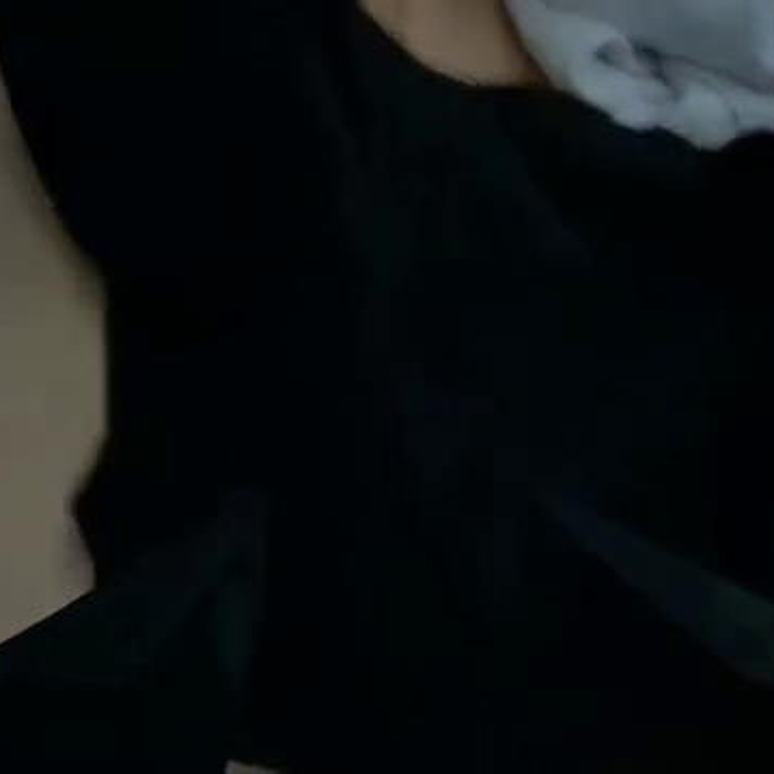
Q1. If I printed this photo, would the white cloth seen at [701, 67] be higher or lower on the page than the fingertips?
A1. In the photo, the white cloth seen at [701, 67] appears higher than the fingertips.

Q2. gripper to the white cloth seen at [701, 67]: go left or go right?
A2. The side of the gripper that the white cloth seen at [701, 67] is on is the right.

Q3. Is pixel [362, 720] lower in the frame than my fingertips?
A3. Yes.

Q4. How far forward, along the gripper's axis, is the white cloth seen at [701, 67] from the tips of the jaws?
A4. Depth-wise, along the approach, the white cloth seen at [701, 67] lies in front of the fingers by 23.3 centimeters.

